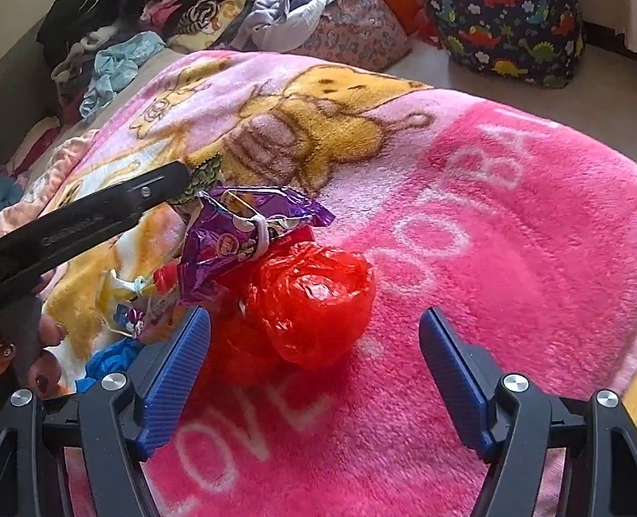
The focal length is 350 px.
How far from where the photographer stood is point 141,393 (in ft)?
0.252

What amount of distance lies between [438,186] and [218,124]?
0.842 ft

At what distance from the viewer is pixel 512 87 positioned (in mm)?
883

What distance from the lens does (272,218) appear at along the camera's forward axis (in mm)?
172

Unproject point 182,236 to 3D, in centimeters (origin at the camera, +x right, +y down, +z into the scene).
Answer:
(-11.2, -1.7, 27.1)

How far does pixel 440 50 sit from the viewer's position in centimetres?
113.3

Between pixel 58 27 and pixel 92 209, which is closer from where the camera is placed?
pixel 92 209

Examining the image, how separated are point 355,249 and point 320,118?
4.94 inches

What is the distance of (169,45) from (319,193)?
4.770 feet

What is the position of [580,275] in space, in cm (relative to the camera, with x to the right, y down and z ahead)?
(12.9, 1.2, 13.7)

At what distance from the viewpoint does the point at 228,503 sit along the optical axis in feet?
0.457

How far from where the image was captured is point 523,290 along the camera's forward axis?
0.481 ft

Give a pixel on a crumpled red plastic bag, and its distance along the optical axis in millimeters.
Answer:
[312,299], 139 millimeters

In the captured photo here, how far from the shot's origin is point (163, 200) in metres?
0.169

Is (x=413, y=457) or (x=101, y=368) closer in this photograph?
(x=413, y=457)

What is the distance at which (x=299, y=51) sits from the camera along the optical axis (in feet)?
3.537

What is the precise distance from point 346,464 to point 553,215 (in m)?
0.163

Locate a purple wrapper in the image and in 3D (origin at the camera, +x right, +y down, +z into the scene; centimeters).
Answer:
[244,236], at (-3.5, -1.0, 16.2)

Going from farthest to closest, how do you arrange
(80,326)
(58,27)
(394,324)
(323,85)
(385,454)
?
(58,27), (323,85), (80,326), (394,324), (385,454)
